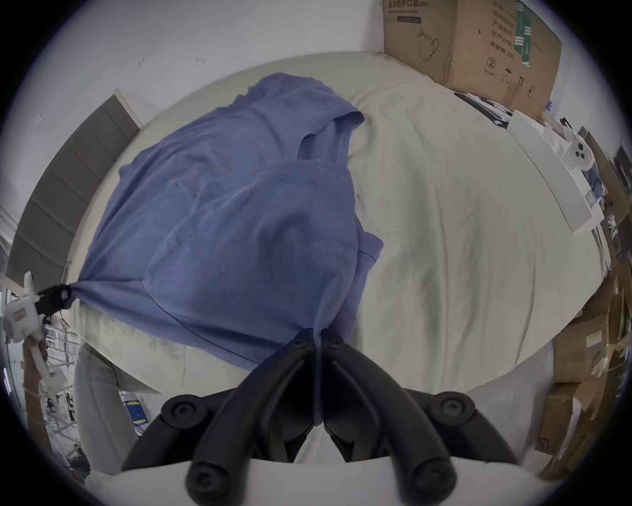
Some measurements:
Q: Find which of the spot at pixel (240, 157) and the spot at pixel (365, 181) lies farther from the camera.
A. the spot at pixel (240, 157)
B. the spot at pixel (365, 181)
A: A. the spot at pixel (240, 157)
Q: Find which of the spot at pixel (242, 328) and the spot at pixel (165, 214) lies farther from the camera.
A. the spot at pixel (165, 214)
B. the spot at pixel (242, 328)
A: A. the spot at pixel (165, 214)
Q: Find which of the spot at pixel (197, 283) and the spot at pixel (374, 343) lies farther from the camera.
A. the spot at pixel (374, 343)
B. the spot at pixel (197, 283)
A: B. the spot at pixel (197, 283)
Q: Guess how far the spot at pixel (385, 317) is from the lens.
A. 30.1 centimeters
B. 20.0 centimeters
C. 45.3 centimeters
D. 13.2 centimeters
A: D. 13.2 centimeters
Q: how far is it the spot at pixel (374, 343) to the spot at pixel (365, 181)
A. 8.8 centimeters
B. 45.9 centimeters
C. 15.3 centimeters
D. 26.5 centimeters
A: C. 15.3 centimeters
